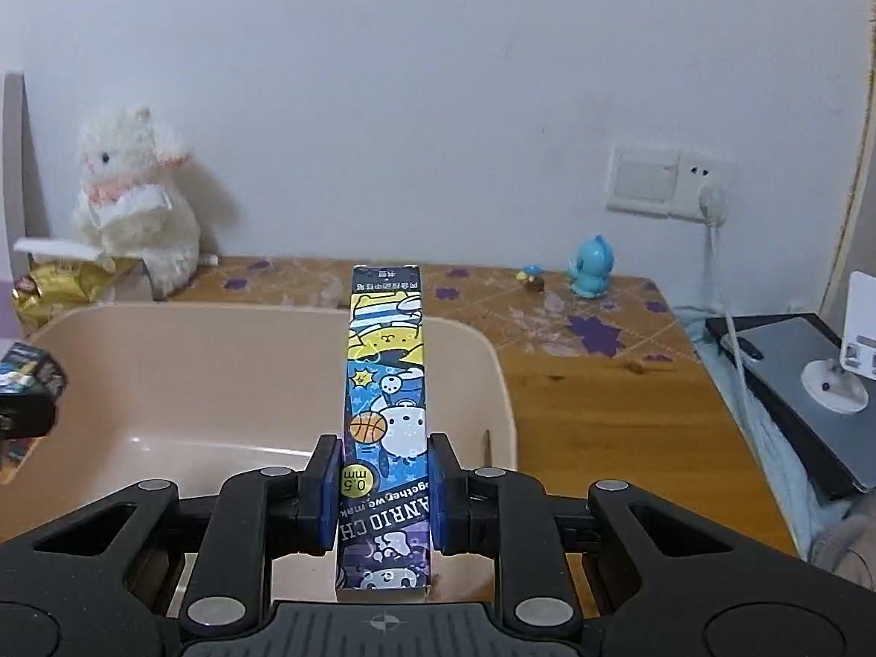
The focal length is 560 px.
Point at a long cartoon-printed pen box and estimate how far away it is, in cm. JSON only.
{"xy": [388, 395], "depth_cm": 13.9}
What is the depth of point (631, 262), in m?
0.66
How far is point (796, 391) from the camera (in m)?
0.50
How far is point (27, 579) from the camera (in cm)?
5.6
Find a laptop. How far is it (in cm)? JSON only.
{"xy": [788, 376], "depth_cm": 51.9}
